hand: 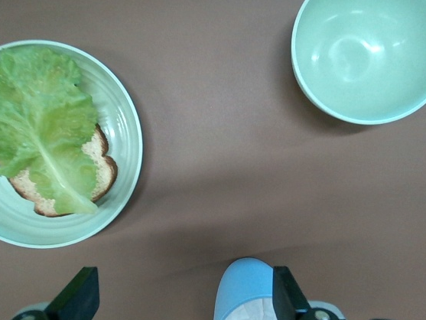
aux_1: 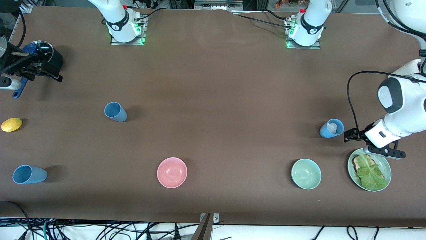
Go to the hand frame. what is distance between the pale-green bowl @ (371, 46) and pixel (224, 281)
26.5 cm
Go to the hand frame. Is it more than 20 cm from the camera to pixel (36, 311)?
no
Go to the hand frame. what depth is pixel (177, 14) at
29.8 cm
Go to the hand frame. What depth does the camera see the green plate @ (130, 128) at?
29.2 cm
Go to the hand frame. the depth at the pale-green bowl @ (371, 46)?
28.8 cm
